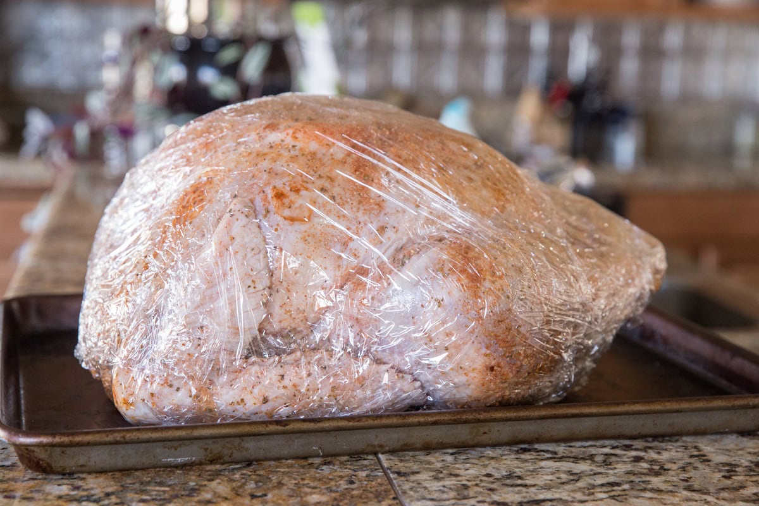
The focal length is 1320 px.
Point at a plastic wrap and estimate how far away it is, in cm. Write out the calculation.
Location: (349, 271)
Endpoints: (90, 271), (663, 267)
Span in pixels = sqrt((663 - 90)**2 + (271 - 267)**2) = 573 px
Actual span ~ 37.0 cm
Depth = focal length * actual span / span in pixels = 1320 * 37.0 / 573 = 85.2 cm
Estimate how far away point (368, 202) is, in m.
0.860
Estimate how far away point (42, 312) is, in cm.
103.0
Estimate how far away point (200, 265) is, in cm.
83.2
